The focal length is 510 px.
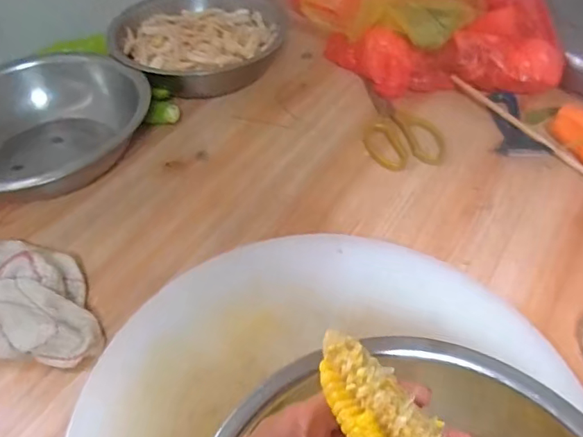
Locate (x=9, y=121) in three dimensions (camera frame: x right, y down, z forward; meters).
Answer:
(-0.398, -0.138, 0.706)

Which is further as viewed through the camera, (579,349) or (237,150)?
(237,150)

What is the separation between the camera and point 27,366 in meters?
0.486

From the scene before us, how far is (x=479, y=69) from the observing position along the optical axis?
2.492 feet

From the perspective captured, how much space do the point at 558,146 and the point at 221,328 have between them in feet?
1.603

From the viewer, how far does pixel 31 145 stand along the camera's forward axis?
0.706 meters

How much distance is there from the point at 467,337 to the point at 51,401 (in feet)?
1.261

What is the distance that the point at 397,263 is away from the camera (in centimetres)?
52.3

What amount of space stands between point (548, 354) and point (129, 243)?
1.466 ft

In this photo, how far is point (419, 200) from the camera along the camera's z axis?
636mm

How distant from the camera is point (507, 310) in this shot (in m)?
0.481

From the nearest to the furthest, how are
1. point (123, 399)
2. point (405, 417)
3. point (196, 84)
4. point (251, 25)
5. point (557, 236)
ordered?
point (405, 417), point (123, 399), point (557, 236), point (196, 84), point (251, 25)

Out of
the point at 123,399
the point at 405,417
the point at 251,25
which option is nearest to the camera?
the point at 405,417

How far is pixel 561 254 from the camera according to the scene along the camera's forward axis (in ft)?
1.878

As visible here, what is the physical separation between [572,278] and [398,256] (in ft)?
0.611

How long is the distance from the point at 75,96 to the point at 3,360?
1.239 feet

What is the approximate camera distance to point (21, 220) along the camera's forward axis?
2.020 feet

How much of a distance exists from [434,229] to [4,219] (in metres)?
0.516

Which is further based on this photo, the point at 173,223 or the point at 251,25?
the point at 251,25

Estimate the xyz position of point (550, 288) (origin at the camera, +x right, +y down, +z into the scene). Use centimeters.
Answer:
(26.5, 7.2, 54.2)

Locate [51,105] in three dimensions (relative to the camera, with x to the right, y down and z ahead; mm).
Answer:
(-338, -160, 709)

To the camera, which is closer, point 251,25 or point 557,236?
point 557,236

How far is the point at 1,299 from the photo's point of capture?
0.496 m
